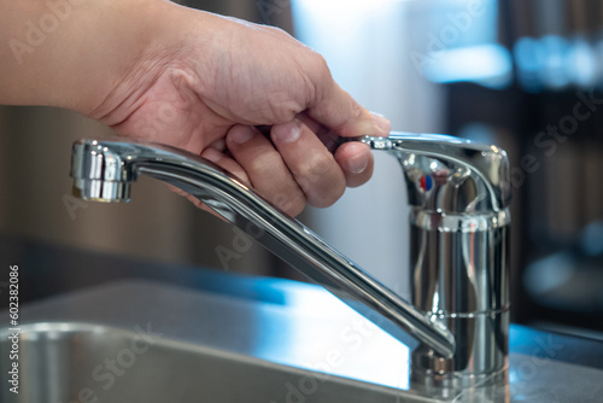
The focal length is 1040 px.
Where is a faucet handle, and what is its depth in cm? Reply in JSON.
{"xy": [449, 171], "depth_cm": 49.8}
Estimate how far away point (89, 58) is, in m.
0.535
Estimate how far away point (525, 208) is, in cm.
61.8
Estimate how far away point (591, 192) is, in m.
0.594
